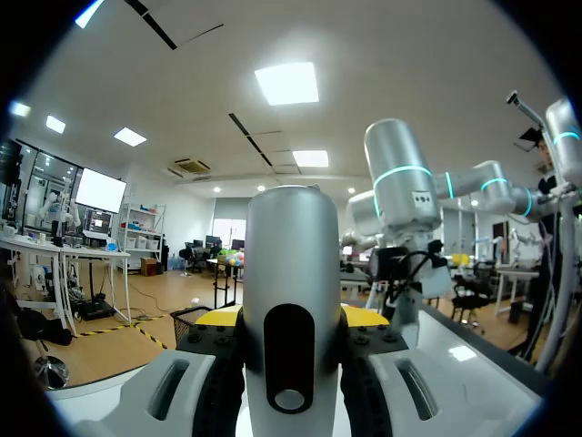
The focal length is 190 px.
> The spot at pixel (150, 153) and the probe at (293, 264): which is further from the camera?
spot at pixel (150, 153)
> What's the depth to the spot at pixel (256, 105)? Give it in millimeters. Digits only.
2023
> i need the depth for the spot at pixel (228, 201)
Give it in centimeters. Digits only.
571
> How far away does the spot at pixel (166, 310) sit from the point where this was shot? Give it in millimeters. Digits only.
1903
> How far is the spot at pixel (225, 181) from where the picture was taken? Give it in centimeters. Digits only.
453
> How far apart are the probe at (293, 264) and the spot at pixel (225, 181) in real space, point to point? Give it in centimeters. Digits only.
490
